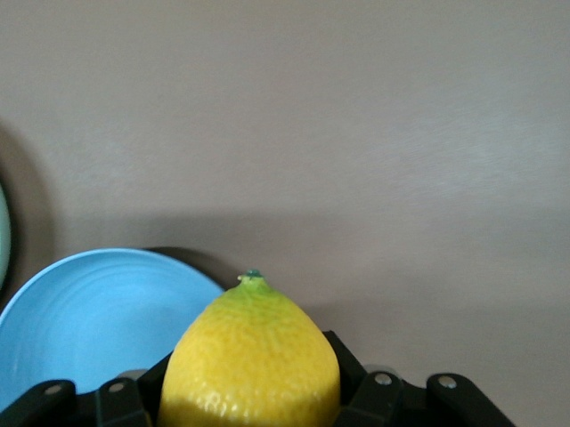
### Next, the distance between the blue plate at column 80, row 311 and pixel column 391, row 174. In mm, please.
Roughly 230 millimetres.

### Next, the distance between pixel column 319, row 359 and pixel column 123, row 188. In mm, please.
Roughly 190 millimetres.

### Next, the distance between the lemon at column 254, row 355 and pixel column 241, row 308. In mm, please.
Roughly 20 millimetres.

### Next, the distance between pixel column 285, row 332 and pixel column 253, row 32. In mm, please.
Roughly 194 millimetres.

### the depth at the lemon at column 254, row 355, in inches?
Roughly 4.0 inches.

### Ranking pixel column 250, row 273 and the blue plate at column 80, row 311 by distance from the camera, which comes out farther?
The blue plate at column 80, row 311.

